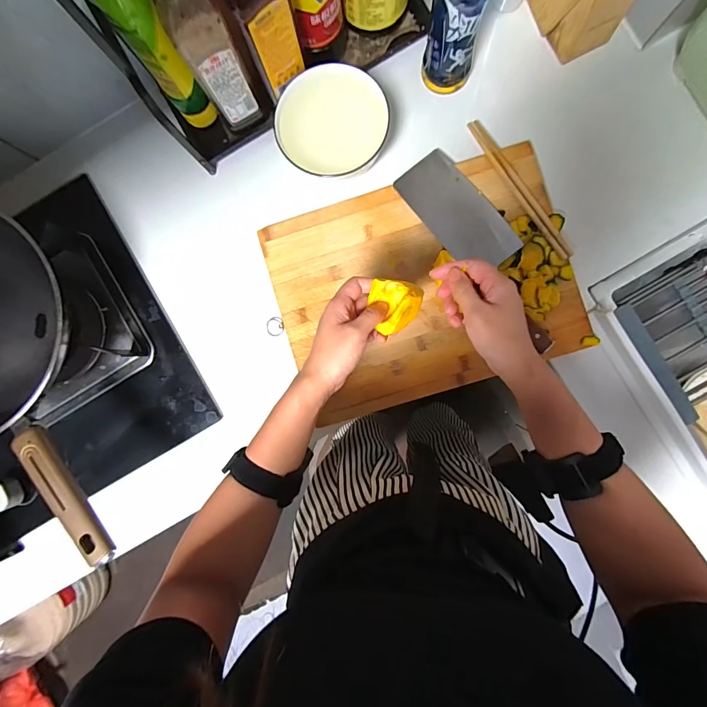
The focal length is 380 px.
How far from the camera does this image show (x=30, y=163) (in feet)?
1.904

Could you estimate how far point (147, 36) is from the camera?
15.98 inches

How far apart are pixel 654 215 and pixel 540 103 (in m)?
0.235

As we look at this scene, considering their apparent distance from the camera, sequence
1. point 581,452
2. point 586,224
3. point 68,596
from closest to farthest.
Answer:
point 581,452
point 586,224
point 68,596

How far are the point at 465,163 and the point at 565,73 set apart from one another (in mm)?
200

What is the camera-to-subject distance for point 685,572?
277 millimetres

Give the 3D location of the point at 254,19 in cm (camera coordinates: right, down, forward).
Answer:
(-10.6, -35.9, 39.3)

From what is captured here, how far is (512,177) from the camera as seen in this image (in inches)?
20.45

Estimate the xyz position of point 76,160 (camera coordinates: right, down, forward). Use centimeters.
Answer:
(-43.6, -30.5, 58.7)

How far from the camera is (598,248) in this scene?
0.543 meters

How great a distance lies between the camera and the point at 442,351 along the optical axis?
53.7 centimetres

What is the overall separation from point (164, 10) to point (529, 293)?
0.522 meters

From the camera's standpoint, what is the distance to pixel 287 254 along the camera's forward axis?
0.549 meters

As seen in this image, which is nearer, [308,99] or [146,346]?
[308,99]

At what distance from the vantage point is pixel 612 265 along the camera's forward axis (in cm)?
53.7

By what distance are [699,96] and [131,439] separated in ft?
3.109

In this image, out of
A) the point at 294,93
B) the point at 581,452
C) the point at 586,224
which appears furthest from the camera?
the point at 586,224

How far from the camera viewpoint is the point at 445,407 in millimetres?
1212

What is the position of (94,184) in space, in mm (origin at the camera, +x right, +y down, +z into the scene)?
(-406, -268, 586)

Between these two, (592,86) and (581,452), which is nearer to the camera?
(581,452)

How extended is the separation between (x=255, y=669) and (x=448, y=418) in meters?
1.053

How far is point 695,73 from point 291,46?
0.541m

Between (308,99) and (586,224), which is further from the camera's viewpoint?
(586,224)
